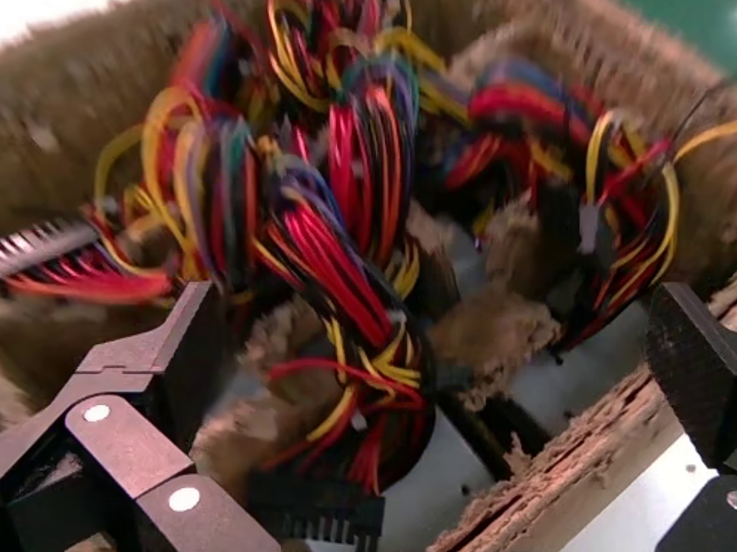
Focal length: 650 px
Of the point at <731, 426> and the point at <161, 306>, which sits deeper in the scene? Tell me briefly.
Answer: Looks like the point at <161, 306>.
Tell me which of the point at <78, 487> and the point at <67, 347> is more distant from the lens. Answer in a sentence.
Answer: The point at <67, 347> is farther.
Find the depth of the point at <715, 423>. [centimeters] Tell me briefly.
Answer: Somewhere near 11.5 centimetres.
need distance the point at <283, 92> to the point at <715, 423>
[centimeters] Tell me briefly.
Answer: About 21.5 centimetres apart.
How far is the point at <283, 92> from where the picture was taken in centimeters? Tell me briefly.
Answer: Roughly 27.5 centimetres from the viewpoint.
